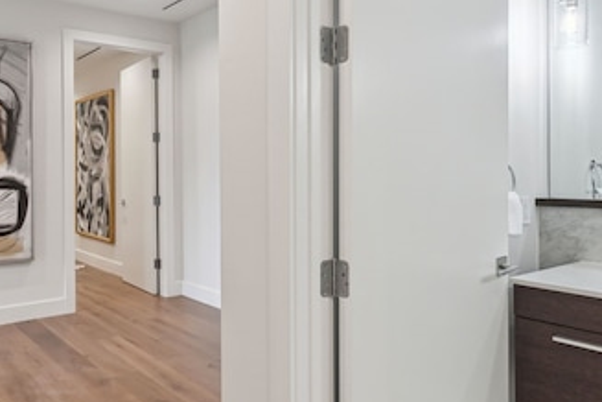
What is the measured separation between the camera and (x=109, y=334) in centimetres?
381

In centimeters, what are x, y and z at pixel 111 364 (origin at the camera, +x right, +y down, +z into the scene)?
(-122, 104, 324)

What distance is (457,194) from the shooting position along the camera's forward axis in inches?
69.8

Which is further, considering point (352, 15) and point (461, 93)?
point (461, 93)

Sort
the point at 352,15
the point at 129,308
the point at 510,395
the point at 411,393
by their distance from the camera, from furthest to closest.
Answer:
the point at 129,308, the point at 510,395, the point at 411,393, the point at 352,15

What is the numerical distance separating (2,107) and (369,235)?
11.3ft

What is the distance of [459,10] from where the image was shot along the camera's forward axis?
1735mm

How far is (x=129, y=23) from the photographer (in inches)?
179

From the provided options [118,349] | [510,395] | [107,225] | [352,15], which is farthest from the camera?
[107,225]

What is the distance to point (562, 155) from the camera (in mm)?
2620

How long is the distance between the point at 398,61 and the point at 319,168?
1.32 feet

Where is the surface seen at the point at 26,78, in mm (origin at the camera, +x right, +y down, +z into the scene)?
(-2189, -976, 3818)

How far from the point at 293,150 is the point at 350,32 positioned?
34cm

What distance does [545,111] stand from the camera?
2569mm

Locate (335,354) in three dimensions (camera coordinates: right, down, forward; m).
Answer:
(0.08, 0.41, 1.47)

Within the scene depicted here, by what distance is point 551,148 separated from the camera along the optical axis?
2614 millimetres

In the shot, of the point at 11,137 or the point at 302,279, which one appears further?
the point at 11,137

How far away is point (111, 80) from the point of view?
19.2 feet

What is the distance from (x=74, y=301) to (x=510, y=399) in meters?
3.42

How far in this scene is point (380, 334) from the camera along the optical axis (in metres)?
1.51

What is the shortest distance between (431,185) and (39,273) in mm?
3547

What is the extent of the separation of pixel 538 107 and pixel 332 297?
1.61m

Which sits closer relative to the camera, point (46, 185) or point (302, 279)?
point (302, 279)
